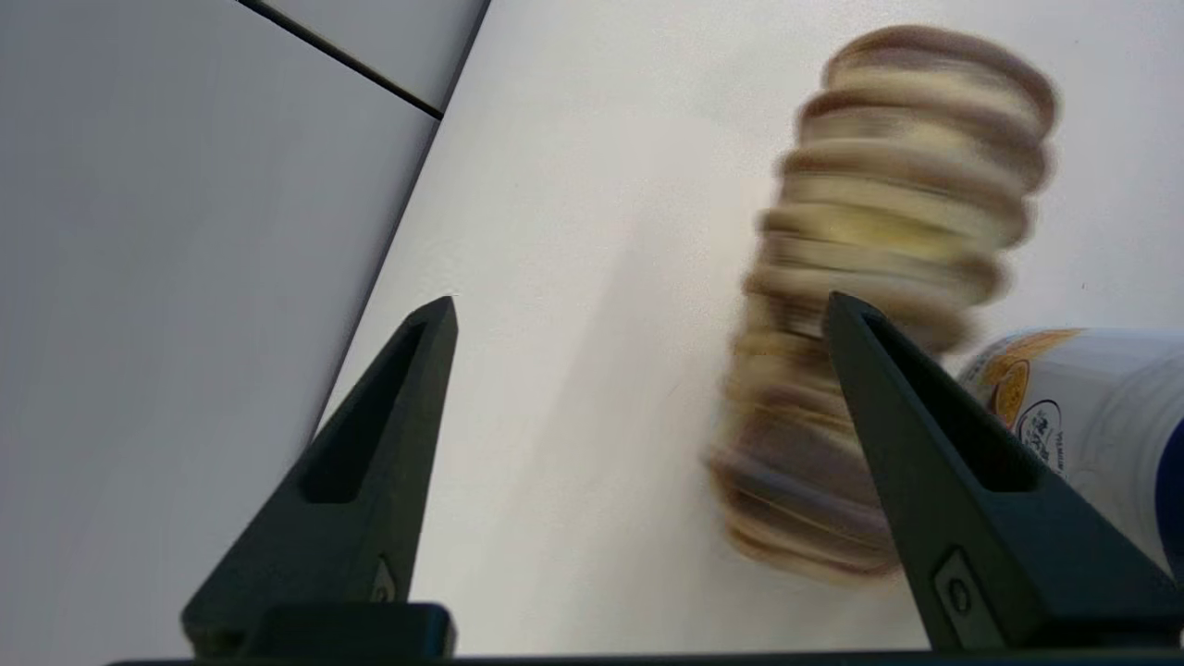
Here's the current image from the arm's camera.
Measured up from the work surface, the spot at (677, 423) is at 0.0 centimetres.
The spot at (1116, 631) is 13.5 centimetres above the work surface.
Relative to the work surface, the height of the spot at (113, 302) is 10.0 centimetres.
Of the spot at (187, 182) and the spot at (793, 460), the spot at (793, 460) is lower.
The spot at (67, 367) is 10.6 centimetres above the work surface.
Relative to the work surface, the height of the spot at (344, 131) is 4.5 centimetres.
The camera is 20.8 centimetres above the work surface.
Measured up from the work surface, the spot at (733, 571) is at 0.0 centimetres.
